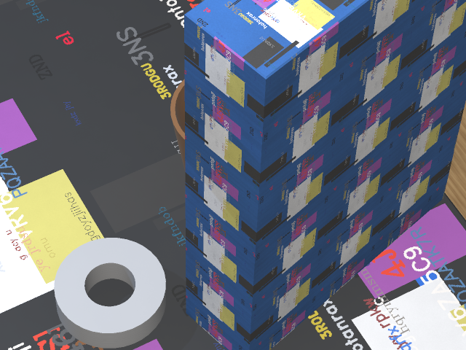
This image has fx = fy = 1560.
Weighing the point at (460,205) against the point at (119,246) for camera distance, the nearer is the point at (119,246).
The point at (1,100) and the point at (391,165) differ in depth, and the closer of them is the point at (391,165).
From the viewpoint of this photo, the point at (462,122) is 79.5 inches away.
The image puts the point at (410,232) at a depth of 40.5 inches.
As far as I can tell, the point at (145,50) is 43.8 inches from the camera.
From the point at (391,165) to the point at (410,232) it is 4.3 inches.
